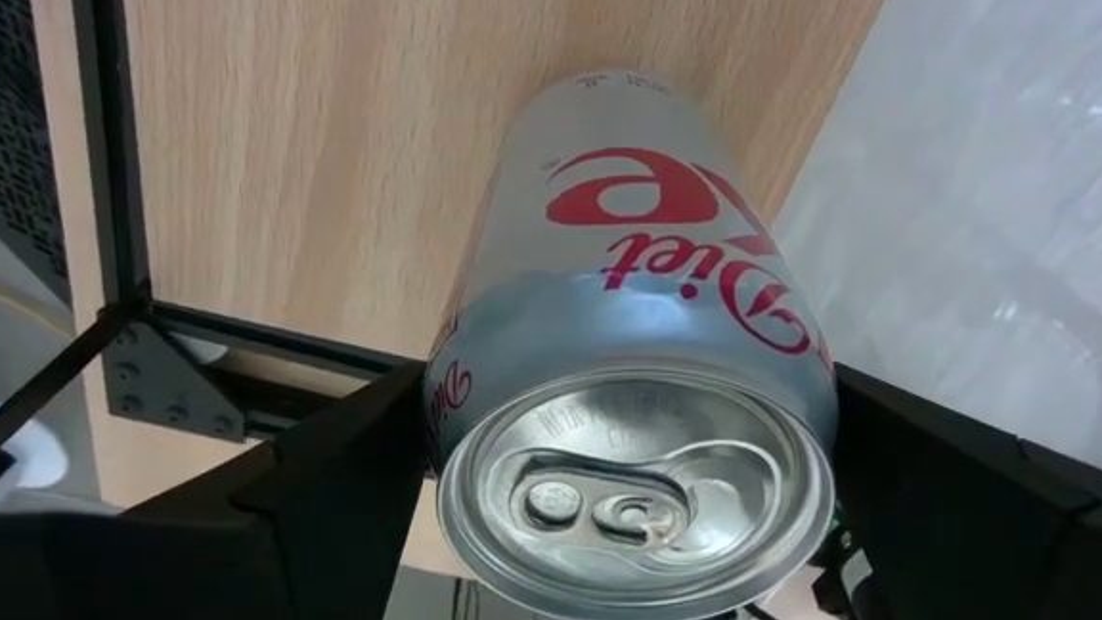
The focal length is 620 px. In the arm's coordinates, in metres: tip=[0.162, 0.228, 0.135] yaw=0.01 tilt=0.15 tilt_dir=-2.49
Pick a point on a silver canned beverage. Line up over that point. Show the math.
Silver canned beverage: pixel (630, 398)
Going straight down, the gripper lands at: (623, 391)
Offset right in the image ≈ 0.001 m
Offset up in the image ≈ 0.016 m
Image right, in the arm's axes = (cos(yaw), sin(yaw)) = (cos(0.01), sin(0.01)) = (1.000, 0.010)
Image up, in the arm's axes = (-sin(yaw), cos(yaw)) = (-0.010, 1.000)
Move = offset right · image right + offset up · image up = 0.001 · (1.000, 0.010) + 0.016 · (-0.010, 1.000) = (0.001, 0.016) m
New position = tip + move = (0.162, 0.228) + (0.001, 0.016) = (0.163, 0.244) m
Length of the move = √(0.001² + 0.016²) = 0.016 m
Lined up before moving (within 0.02 m)? 0.016 < 0.02, so yes
